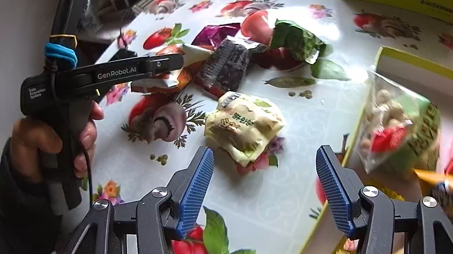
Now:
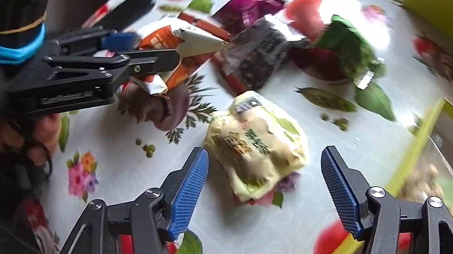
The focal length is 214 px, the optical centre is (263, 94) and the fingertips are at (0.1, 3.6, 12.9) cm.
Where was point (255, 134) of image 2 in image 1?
[239, 115]
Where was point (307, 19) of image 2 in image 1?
[258, 31]
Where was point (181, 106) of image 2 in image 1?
[180, 120]
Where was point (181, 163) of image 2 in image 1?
[188, 162]
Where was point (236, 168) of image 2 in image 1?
[232, 143]
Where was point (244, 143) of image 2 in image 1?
[233, 123]
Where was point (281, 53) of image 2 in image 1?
[245, 59]
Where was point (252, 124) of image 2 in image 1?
[236, 109]
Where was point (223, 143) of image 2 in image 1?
[218, 129]
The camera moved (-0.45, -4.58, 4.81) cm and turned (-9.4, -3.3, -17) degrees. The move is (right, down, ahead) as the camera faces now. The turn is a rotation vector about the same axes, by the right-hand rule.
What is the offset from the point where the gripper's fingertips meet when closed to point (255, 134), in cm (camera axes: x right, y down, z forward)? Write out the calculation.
In image 1: (239, 115)
Lens distortion: small
With the camera's turn undone = (239, 115) rotated by (9.4, 3.3, 17) degrees = (251, 74)
Disparity in y = 74 - 134 = -60 px
Pixels from centre = 74 - 94 = -20 px
Depth = (focal length · move down - pixels from centre · move ahead) / disparity = (214 · (-4.58) - (-20) · 4.81) / (-60) = (-980.12 - (-96.2)) / (-60) = -883.92 / (-60) = 14.7 cm
Right of the camera = (x - centre x) · depth / focal length = (255 - 263) · 14.7 / 214 = -0.5 cm
Down from the camera = (y - centre y) · depth / focal length = (134 - 94) · 14.7 / 214 = 2.7 cm
Offset = (right, down, depth) - fingertips = (-0.5, 2.7, 14.7) - (0.1, 3.6, 12.9) = (-0.6, -0.9, 1.8) cm
If I closed now, would that point be between the fingertips? no
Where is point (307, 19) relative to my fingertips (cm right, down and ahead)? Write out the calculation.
In image 1: (258, 31)
Lens distortion: small
With the camera's turn undone = (258, 31) rotated by (9.4, 3.3, 17) degrees = (296, -6)
Disparity in y = -6 - 19 = -25 px
Pixels from centre = -6 - 94 = -100 px
Depth = (focal length · move down - pixels from centre · move ahead) / disparity = (214 · (-4.58) - (-100) · 4.81) / (-25) = (-980.12 - (-481)) / (-25) = -499.12 / (-25) = 20.0 cm
Right of the camera ≈ 4.3 cm
Down from the camera ≈ -7.5 cm
Offset = (right, down, depth) - fingertips = (4.3, -7.5, 20.0) - (0.1, 3.6, 12.9) = (4.2, -11.1, 7.1) cm
If I closed now, would that point be between the fingertips? no
